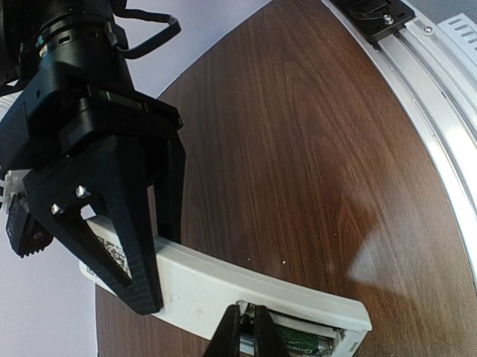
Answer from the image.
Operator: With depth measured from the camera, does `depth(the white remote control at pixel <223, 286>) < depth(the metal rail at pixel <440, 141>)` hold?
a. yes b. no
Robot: a
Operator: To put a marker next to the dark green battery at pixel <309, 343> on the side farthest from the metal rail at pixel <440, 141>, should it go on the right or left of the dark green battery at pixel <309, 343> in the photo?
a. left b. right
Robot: a
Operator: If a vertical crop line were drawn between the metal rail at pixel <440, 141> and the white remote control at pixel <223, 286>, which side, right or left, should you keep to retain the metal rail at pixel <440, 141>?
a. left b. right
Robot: b
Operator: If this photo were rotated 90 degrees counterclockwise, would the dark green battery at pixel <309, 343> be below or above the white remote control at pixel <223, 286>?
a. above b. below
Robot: a
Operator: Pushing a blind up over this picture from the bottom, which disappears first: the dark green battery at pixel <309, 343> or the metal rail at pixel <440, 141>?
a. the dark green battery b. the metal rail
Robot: a
